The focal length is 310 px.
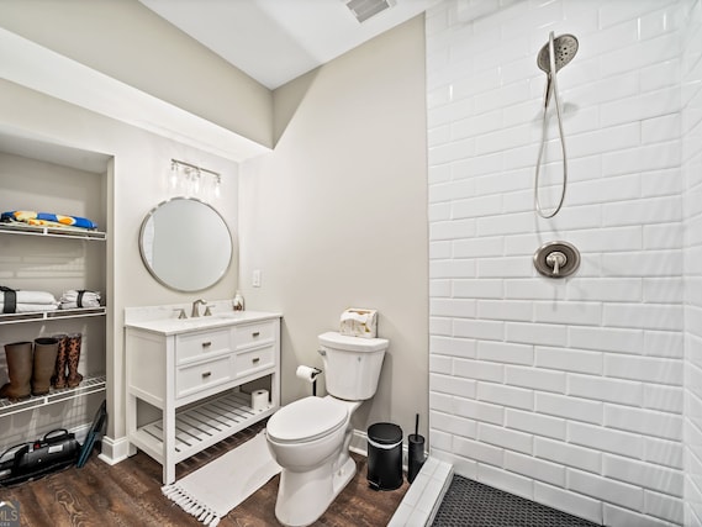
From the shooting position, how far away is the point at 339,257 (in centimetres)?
214

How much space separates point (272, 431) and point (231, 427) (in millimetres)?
813

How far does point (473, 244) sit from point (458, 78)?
904mm

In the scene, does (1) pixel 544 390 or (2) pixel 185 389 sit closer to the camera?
(1) pixel 544 390

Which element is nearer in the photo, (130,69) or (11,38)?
(11,38)

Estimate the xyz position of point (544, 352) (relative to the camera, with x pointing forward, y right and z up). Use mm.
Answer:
(1470, 882, -408)

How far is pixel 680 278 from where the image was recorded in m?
1.25

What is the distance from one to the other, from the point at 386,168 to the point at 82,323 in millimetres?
2288

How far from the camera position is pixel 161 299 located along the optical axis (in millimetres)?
2152

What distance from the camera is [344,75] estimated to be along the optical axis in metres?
2.14

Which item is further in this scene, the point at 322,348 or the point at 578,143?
the point at 322,348

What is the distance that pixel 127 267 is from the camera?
1970mm

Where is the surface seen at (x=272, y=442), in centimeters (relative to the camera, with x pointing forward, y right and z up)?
(138, -36, -81)

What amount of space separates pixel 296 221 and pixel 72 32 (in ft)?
5.03

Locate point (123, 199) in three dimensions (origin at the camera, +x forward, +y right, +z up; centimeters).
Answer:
(196, -149, 42)

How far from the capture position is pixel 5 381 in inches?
67.1

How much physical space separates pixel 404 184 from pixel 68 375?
2.36 meters

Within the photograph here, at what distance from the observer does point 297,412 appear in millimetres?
1580

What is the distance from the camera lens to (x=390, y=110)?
6.38ft

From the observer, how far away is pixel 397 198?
1.91 meters

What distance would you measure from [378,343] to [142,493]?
148 cm
